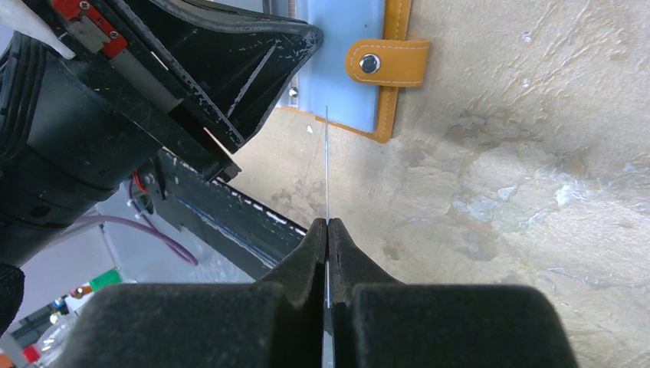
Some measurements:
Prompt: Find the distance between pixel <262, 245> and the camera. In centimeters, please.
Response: 35.3 cm

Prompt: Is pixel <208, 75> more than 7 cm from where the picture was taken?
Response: yes

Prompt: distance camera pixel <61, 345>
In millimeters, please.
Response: 718 mm

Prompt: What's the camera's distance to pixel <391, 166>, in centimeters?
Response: 21.2 cm

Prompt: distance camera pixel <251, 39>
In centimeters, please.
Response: 15.9 cm

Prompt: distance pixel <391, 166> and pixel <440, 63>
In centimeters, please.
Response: 6.9 cm

